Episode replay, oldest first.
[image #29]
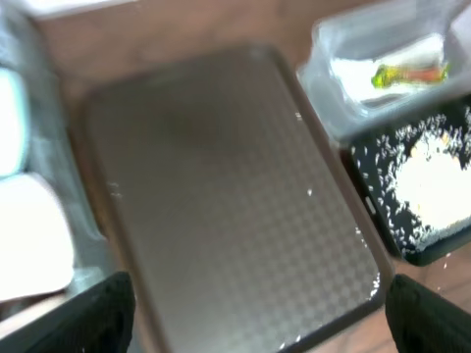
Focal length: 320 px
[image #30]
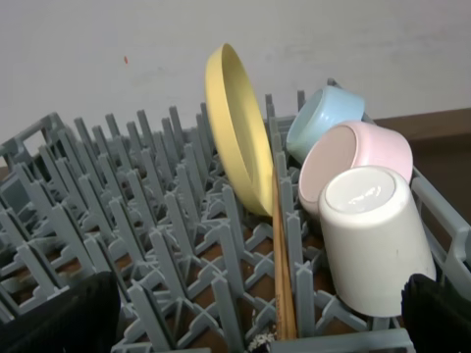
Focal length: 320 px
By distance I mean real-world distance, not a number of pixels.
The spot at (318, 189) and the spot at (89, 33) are 472 millimeters apart.
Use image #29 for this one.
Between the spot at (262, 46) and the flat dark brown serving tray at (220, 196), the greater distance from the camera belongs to the spot at (262, 46).
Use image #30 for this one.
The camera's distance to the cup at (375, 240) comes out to 180 millimeters.
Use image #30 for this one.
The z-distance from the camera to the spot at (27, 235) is 337 millimeters.
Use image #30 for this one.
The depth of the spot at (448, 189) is 375 millimeters.
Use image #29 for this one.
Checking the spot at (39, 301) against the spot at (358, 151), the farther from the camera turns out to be the spot at (358, 151).
